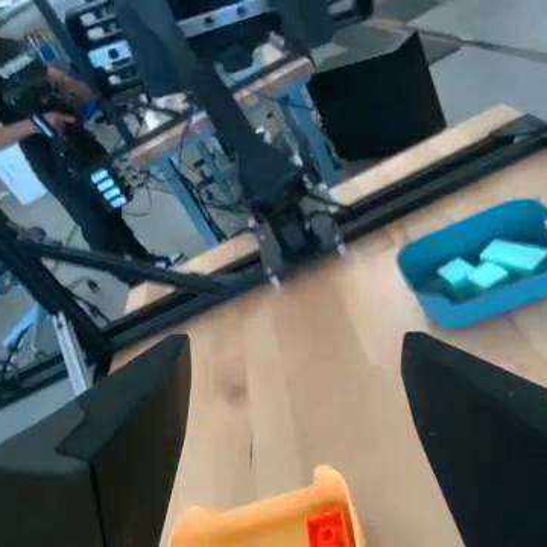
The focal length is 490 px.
Give the straight-line distance between the blue tray at (488, 269) and the tool tip.
1: 44.3 cm
2: 31.4 cm
3: 62.5 cm
1
